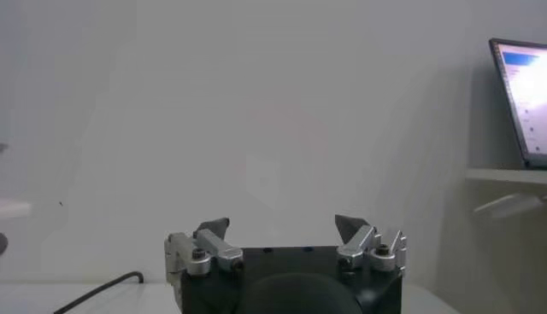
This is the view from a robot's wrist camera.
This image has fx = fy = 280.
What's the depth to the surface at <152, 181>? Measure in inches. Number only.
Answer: 19
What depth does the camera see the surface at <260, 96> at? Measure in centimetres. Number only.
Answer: 50
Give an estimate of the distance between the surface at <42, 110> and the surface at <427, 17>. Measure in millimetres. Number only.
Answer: 702
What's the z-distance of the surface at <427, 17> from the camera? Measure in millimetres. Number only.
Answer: 546
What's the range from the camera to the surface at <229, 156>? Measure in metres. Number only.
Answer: 0.49
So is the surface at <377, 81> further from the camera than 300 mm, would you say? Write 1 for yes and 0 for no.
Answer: 1
